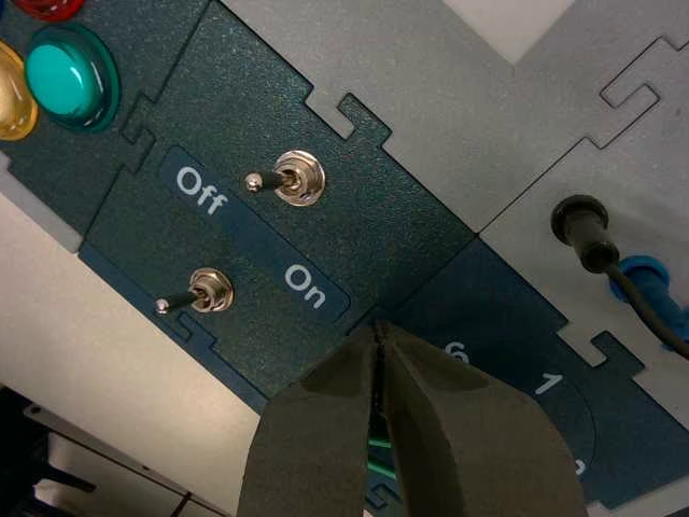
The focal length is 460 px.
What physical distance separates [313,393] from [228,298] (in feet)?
0.26

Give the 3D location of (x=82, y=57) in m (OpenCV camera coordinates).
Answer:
(-0.078, -0.060, 0.136)

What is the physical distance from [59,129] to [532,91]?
0.487ft

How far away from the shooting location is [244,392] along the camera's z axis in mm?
175

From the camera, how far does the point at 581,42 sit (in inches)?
4.18

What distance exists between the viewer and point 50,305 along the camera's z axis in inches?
12.38

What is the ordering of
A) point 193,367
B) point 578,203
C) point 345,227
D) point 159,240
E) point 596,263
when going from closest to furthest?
point 596,263
point 578,203
point 345,227
point 159,240
point 193,367

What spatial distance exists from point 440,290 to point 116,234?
0.376 feet

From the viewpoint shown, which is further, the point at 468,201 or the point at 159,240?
the point at 159,240

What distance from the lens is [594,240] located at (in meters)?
0.10

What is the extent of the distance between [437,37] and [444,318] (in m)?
0.08

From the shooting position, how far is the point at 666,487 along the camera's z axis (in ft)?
0.46

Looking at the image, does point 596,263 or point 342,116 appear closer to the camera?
point 596,263

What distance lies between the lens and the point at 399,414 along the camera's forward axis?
11.2 cm

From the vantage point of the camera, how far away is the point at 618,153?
112 millimetres

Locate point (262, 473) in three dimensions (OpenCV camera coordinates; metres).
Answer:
(-0.013, 0.033, 0.070)

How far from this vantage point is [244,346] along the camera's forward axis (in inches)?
6.54

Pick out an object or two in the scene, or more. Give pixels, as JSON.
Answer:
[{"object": "knob", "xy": [379, 444]}]
